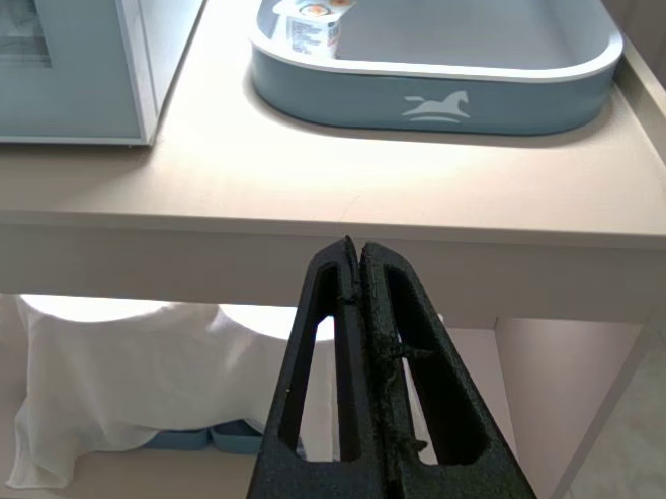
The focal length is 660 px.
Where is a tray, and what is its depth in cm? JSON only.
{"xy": [479, 42], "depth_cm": 70.1}
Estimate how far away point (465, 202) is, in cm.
50.3
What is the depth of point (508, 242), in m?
0.489
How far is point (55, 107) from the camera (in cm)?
51.2
